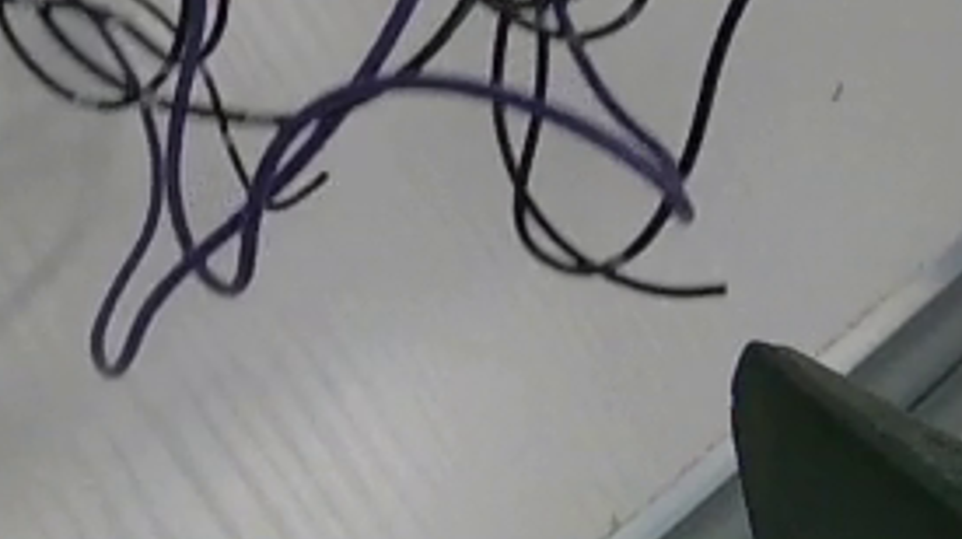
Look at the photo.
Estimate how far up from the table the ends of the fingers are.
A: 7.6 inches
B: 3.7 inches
B: 3.7 inches
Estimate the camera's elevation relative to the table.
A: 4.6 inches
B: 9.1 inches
B: 9.1 inches
